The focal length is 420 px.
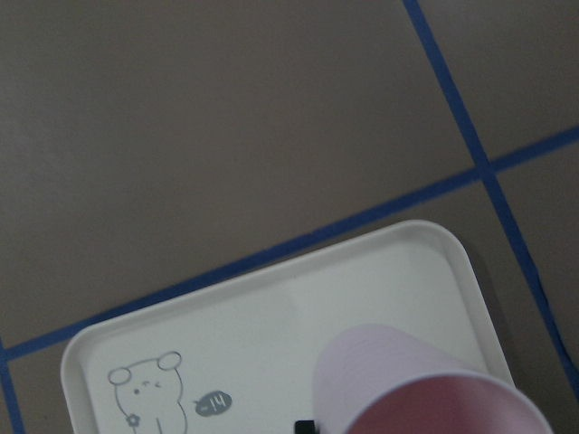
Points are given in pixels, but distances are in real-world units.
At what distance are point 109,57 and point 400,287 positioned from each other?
0.875ft

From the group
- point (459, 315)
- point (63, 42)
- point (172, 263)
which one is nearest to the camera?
point (459, 315)

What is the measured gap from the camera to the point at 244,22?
0.301 meters

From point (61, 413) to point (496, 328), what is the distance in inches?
11.98

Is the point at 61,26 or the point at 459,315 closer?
the point at 459,315

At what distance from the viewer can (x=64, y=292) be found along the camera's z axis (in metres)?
0.303

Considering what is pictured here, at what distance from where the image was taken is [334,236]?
0.283m

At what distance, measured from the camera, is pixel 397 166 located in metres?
0.283

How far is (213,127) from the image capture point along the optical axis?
30.0 cm

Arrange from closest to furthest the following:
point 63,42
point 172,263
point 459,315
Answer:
point 459,315, point 172,263, point 63,42

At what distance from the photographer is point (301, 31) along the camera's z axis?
29.6cm

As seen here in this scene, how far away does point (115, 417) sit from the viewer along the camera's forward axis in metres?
0.293

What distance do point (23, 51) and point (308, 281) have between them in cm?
27.7

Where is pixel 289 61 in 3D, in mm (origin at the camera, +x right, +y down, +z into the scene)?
(0, -111, 296)

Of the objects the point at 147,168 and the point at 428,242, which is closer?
the point at 428,242

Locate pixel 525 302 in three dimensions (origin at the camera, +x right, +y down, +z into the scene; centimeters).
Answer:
(15.1, 5.3, 27.0)

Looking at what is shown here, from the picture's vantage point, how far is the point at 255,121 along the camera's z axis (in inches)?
11.68

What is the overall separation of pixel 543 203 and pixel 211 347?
240 millimetres

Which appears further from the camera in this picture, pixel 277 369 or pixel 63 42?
pixel 63 42

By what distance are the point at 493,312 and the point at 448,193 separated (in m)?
0.082

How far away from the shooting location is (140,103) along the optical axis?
1.007ft

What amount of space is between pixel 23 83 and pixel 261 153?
0.630ft

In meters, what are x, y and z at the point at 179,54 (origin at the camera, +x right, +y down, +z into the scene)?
(-0.080, -0.120, 0.306)
